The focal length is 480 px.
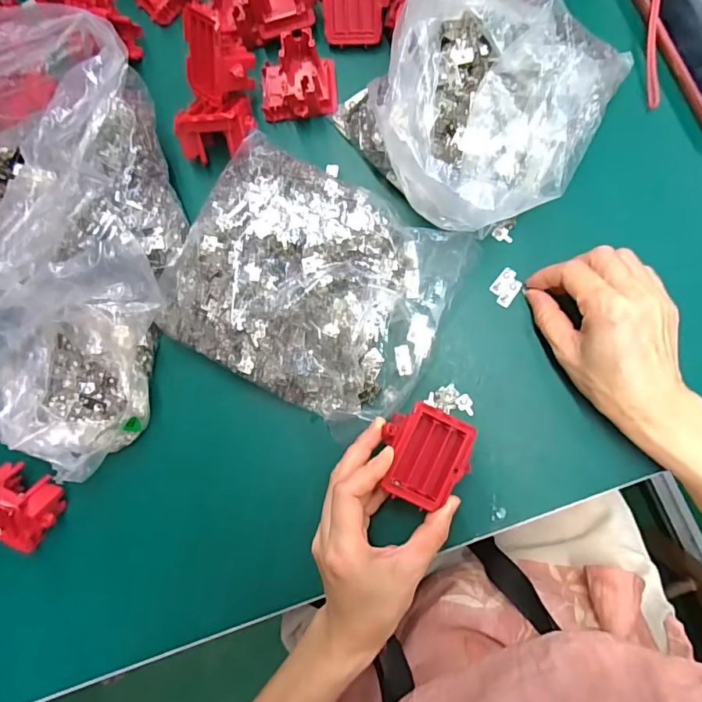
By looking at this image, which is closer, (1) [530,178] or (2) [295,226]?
(1) [530,178]

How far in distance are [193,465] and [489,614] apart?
26.8 centimetres

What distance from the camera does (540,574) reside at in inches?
16.23

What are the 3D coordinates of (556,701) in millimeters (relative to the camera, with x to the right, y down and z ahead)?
(114, 195, 268)

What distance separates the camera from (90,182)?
0.346 metres

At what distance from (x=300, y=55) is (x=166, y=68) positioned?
0.139 metres

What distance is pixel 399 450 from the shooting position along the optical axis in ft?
1.087

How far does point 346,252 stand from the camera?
0.380 meters

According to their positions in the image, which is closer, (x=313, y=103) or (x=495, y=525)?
(x=495, y=525)

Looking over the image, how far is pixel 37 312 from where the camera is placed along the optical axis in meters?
0.338

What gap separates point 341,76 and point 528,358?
0.994ft

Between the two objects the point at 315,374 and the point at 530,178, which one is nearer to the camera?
the point at 530,178

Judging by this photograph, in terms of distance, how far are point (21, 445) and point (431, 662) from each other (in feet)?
1.141

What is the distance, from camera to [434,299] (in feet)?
1.202

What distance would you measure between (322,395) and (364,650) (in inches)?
7.01

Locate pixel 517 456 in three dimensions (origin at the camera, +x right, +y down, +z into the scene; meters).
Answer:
(0.129, 0.081, 0.374)

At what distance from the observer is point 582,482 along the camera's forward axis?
1.188 ft

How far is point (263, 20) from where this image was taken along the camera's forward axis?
41.0 cm

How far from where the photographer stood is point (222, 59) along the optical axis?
384mm

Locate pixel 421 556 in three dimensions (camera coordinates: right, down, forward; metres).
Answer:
(0.048, 0.138, 0.325)

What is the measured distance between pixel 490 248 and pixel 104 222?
0.294 metres
